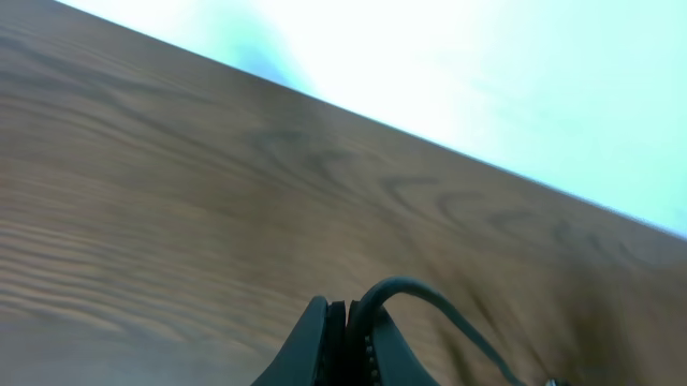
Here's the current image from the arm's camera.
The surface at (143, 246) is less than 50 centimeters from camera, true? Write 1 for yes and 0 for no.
1

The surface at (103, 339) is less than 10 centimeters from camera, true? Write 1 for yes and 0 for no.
0

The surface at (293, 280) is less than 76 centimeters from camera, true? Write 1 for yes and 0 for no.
1

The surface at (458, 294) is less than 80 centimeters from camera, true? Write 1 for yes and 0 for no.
1

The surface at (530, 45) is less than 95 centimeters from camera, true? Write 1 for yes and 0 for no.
1

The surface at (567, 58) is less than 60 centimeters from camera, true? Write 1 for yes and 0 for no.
1

